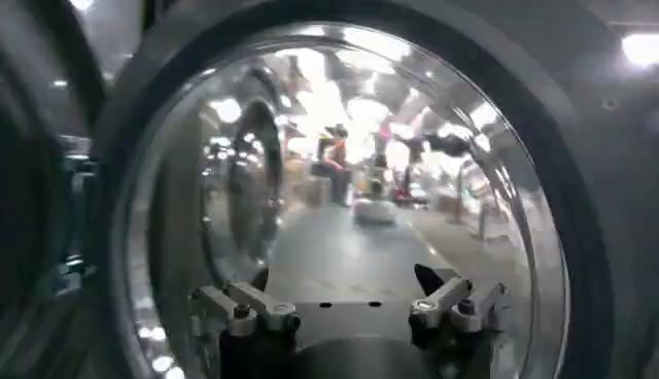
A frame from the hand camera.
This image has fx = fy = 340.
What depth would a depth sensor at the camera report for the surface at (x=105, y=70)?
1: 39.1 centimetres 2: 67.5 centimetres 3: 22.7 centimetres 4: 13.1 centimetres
1
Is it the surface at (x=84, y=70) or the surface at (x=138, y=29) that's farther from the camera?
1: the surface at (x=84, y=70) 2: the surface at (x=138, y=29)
2
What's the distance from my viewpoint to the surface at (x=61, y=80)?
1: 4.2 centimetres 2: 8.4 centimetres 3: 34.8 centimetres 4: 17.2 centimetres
3
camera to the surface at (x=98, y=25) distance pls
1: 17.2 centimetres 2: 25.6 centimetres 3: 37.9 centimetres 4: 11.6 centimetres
3
